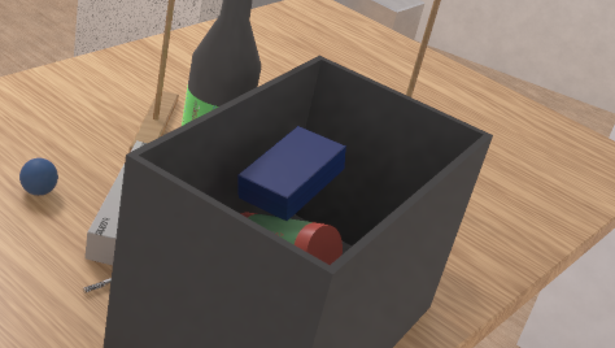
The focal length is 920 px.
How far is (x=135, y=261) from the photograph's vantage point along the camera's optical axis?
774 mm

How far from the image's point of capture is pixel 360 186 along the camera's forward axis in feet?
3.240

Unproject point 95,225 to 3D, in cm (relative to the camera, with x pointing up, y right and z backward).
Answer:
(-5.3, -22.1, -94.2)

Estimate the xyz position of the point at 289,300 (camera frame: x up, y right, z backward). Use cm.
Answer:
(-9.5, -1.3, -69.2)

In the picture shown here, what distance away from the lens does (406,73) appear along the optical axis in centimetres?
149.2

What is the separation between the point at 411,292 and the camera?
89.9 centimetres

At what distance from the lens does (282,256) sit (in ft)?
2.229

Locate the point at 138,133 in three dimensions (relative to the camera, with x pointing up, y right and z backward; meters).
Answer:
(0.052, -0.215, -1.154)

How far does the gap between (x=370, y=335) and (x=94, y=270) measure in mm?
299

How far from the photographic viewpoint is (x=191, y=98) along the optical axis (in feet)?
3.226

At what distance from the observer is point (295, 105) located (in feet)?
3.116

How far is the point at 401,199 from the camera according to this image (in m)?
0.965

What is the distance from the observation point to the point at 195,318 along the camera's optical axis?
2.490ft
